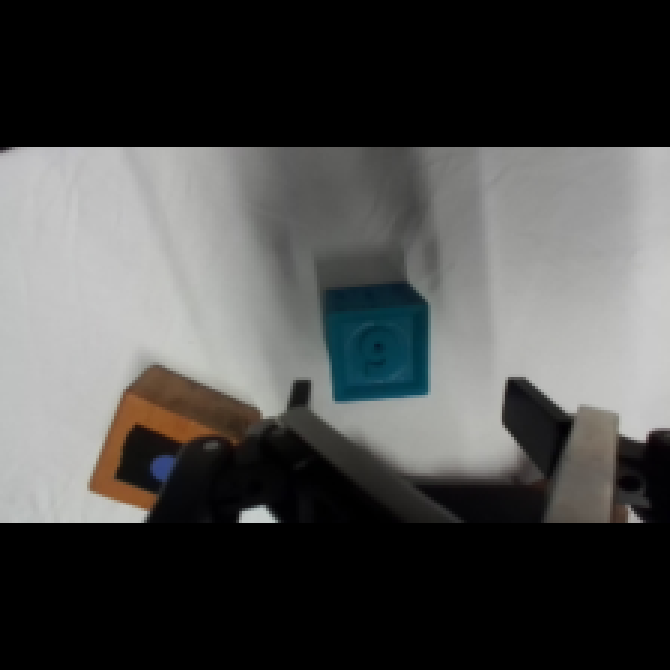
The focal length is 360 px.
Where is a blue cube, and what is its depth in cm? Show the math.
Location: (375, 336)
Edge pixels: (327, 342), (426, 342)
Apparent size = 426 − 327 = 99 px
Real size ≈ 5.6 cm
Depth = focal length × real size / apparent size = 360 × 5.6 / 99 = 20.4 cm
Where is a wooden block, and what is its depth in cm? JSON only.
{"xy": [166, 411], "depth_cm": 22.8}
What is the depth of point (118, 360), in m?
0.255
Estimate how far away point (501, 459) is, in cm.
28.8
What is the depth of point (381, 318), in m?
0.198
